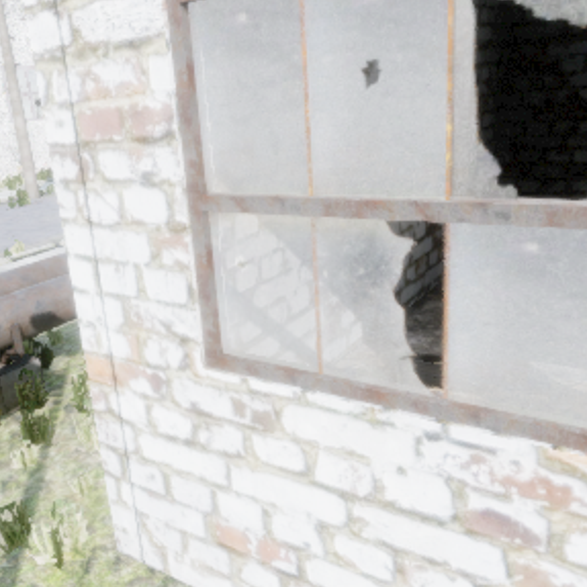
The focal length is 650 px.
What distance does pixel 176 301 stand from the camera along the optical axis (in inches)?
153

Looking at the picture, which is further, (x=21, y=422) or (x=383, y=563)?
(x=21, y=422)

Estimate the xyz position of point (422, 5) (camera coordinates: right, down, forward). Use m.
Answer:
(1.52, -3.49, 8.19)

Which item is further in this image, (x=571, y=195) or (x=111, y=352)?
(x=571, y=195)

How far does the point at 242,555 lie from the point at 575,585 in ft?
6.65

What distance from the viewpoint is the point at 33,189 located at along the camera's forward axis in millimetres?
24266

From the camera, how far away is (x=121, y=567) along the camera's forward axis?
15.9 ft

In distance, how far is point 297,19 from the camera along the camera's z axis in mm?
5875

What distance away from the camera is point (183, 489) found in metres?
4.38

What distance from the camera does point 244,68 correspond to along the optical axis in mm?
5285

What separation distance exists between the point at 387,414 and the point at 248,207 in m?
1.28

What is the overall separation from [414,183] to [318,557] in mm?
5754

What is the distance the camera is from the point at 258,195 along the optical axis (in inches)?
136

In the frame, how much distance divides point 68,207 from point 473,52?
771cm

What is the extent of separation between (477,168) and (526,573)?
8.49 meters

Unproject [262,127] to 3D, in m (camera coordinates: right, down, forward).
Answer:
(-0.29, -1.41, 5.60)

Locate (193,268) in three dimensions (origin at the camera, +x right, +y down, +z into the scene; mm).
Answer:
(-597, -140, 3769)

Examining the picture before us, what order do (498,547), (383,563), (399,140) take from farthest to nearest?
(399,140) > (383,563) > (498,547)

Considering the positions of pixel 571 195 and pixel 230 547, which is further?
pixel 571 195

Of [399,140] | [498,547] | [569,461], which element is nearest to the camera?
[569,461]

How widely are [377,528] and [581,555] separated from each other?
1005mm

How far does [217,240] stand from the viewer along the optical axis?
3791 mm

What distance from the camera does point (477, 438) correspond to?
3124mm
